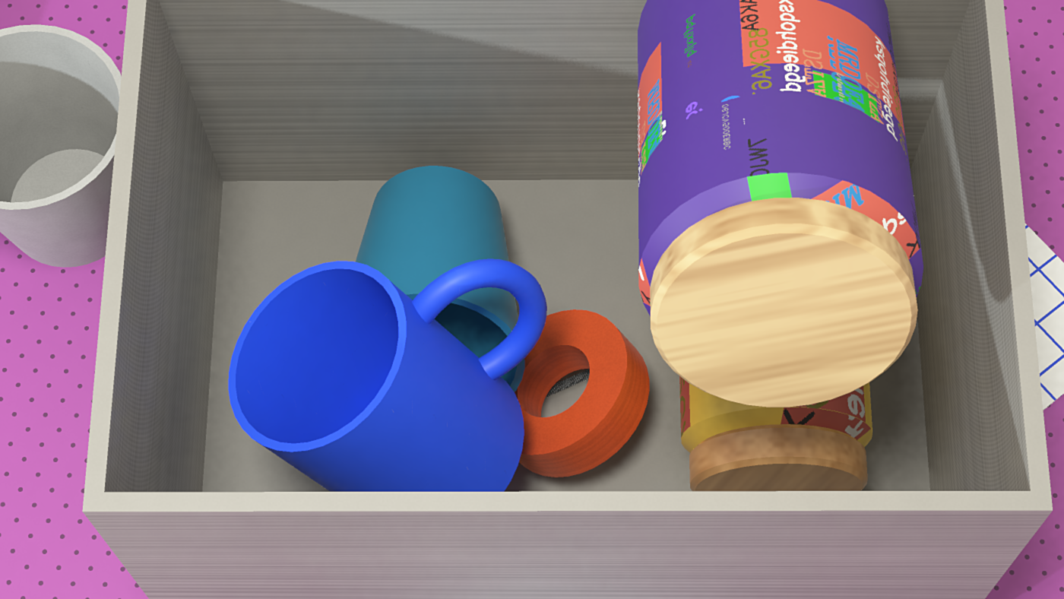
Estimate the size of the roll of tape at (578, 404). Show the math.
True size ≈ 6.4 cm
Opposite edges: (557, 477), (604, 317)
Size in the image = √((604 - 557)² + (477 - 317)²) = 167 px
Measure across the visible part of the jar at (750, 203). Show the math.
True size ≈ 8.5 cm
Opposite edges: (638, 204), (914, 202)
Size in the image = √((914 - 638)² + (204 - 202)²) = 276 px
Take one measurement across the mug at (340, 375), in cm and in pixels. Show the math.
True size ≈ 10.0 cm
Opposite edges: (229, 375), (503, 375)
Size in the image = 503 - 229 = 274 px
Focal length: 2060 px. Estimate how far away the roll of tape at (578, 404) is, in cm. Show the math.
Distance = focal length × true size / size in the image = 2060 × 6.4 / 167 = 78.9 cm
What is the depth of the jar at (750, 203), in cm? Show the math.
Distance = focal length × true size / size in the image = 2060 × 8.5 / 276 = 63.4 cm
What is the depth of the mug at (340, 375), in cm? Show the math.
Distance = focal length × true size / size in the image = 2060 × 10.0 / 274 = 75.2 cm
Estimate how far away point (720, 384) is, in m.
0.647
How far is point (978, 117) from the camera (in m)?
0.714
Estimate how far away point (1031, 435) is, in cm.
64.3
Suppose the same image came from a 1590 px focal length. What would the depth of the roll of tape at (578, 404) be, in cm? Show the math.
Distance = focal length × true size / size in the image = 1590 × 6.4 / 167 = 60.9 cm
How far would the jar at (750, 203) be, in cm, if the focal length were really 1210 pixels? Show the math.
Distance = focal length × true size / size in the image = 1210 × 8.5 / 276 = 37.3 cm
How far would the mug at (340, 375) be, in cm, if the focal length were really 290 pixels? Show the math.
Distance = focal length × true size / size in the image = 290 × 10.0 / 274 = 10.6 cm
